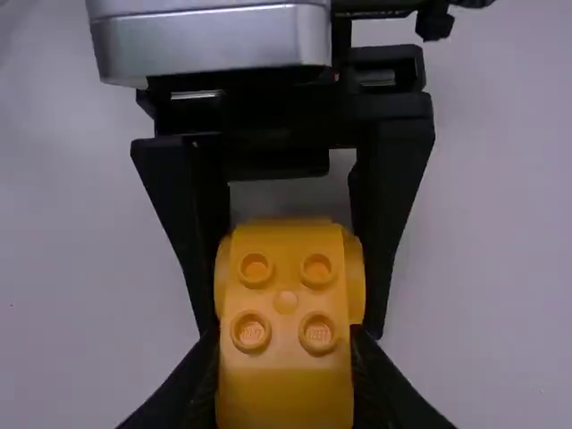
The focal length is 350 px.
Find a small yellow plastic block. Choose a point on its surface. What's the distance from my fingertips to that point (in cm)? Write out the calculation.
Where the fingertips would meet: at (289, 347), depth ≈ 9.5 cm
Small yellow plastic block: at (290, 277), depth ≈ 9.5 cm
Ahead = object depth - fingertip depth = 9.5 - 9.5 = 0.0 cm
Right of the fingertips ≈ 0.0 cm
Down from the fingertips ≈ -1.9 cm
Straight-line distance = √(ahead² + right² + down²) = √(0.0² + 0.0² + (-1.9)²) = 1.9 cm
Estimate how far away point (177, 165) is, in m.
0.112
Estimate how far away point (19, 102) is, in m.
0.247
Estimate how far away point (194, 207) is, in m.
0.116
